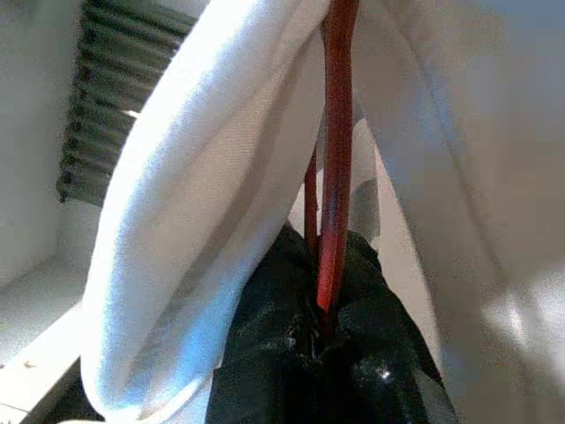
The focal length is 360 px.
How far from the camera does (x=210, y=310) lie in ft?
0.236

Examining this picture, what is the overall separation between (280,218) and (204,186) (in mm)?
19

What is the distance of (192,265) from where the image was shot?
0.216 ft

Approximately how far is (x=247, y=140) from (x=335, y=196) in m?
0.018

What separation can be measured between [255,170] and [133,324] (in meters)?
0.036

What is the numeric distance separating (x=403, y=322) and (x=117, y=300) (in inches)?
1.96

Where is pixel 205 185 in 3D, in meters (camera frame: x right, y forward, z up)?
(-0.014, 0.062, 0.004)

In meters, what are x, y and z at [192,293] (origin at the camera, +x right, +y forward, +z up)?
(-0.017, 0.068, -0.016)

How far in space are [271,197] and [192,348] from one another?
0.036 meters

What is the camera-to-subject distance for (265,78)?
0.060m

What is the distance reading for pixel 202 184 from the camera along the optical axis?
0.062m

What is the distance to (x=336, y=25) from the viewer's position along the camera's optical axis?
63 mm

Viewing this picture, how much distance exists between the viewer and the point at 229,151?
6.2 centimetres

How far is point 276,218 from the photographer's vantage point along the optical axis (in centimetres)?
7.4

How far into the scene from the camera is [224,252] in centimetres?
6.8

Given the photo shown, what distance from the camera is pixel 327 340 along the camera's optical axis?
0.204ft

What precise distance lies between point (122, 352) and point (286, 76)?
60 mm

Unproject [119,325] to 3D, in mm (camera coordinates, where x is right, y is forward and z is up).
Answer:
(-30, 64, -21)
